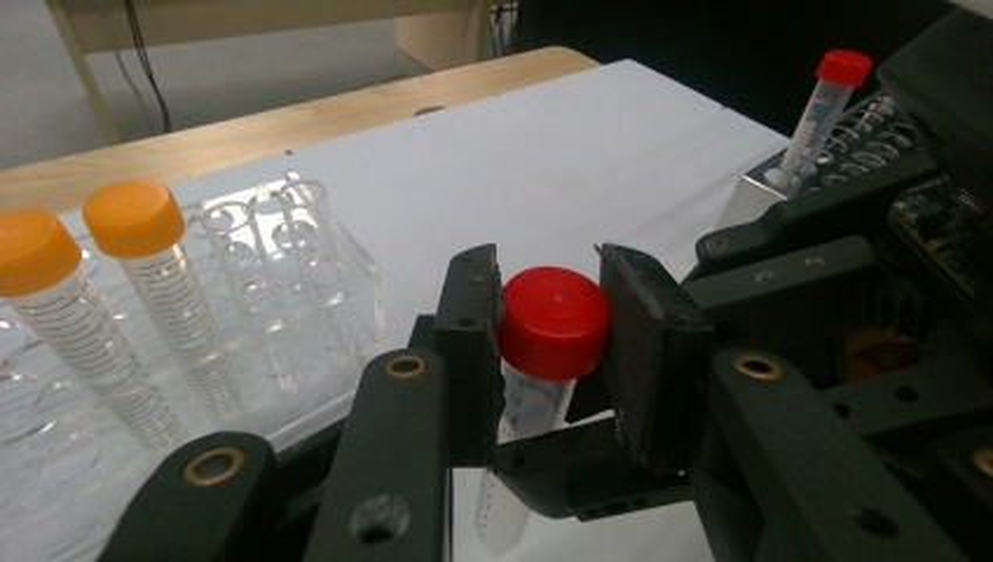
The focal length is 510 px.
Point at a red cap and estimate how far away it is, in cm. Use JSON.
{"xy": [556, 310], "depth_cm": 9.3}
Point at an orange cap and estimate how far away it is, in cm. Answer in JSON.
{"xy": [38, 249], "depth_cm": 11.8}
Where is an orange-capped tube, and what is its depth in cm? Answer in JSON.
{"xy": [132, 216], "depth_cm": 12.8}
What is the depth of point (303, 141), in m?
0.416
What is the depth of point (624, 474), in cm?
10.3
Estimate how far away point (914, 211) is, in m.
0.103
